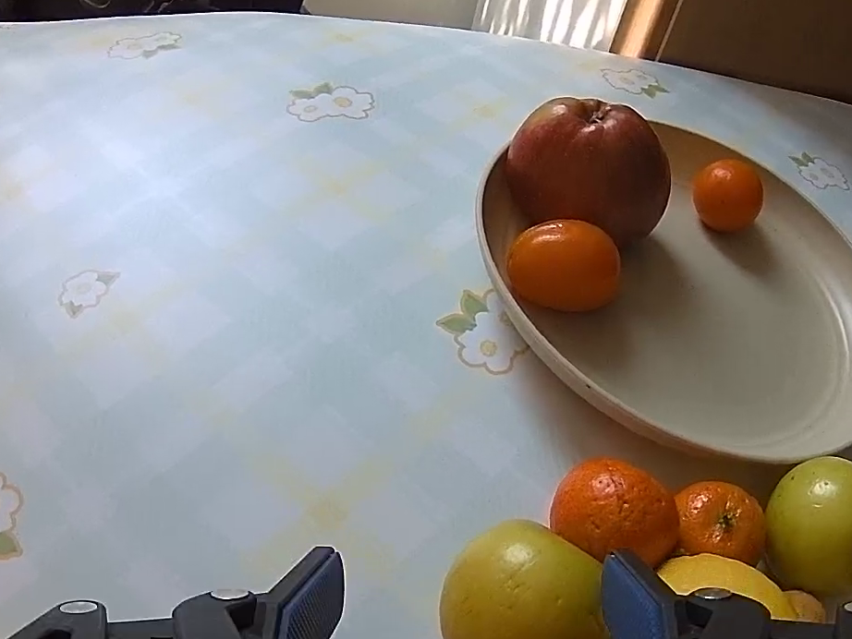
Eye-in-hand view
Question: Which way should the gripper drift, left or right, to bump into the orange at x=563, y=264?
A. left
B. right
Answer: B

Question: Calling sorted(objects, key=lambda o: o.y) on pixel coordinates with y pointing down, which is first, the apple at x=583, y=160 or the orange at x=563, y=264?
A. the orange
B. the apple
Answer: B

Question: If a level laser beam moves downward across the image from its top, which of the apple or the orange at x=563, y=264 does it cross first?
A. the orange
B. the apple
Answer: B

